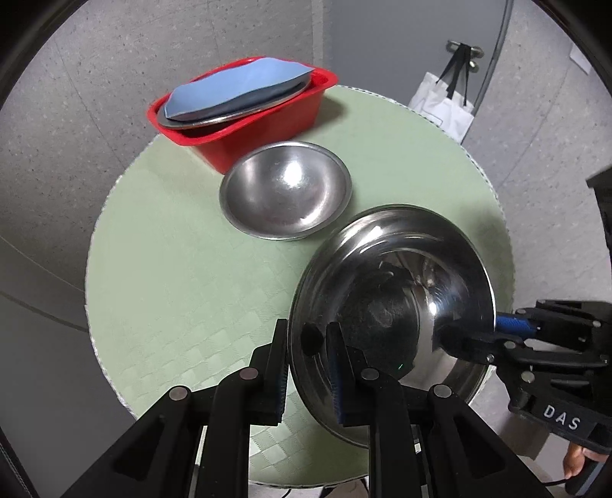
(1) Does the photo show a steel plate?
Solution: Yes.
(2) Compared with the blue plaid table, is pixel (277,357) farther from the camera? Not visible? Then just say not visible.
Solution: not visible
(3) For this image, determine the depth of the round table at pixel (184,276). Not visible? Then just say not visible.
Solution: 24.1 centimetres.
(4) Do you see a red bin anywhere?
Solution: Yes.
(5) Estimate the camera's range to pixel (188,393).
Solution: 6.2 centimetres.
(6) For this image, determine the depth of pixel (192,290).
Solution: 23.5 centimetres.
